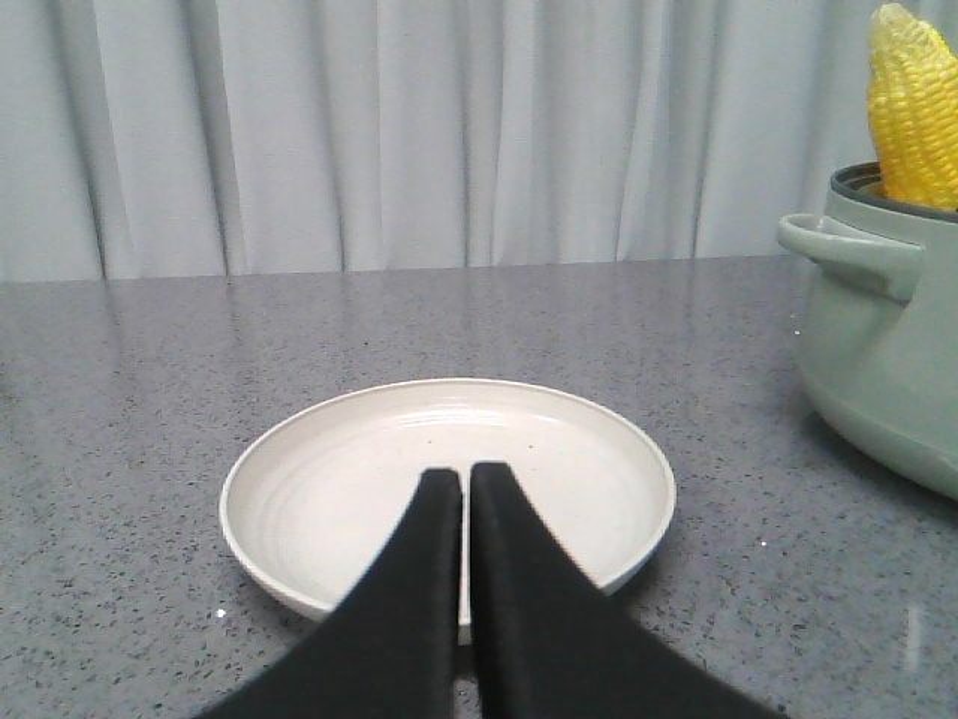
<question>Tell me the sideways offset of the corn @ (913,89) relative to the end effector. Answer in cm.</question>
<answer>19.8 cm right</answer>
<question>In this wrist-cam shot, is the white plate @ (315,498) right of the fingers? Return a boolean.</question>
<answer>False</answer>
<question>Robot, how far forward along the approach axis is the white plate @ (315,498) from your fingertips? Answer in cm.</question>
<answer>19.7 cm</answer>
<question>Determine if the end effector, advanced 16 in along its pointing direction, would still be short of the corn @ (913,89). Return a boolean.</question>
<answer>False</answer>
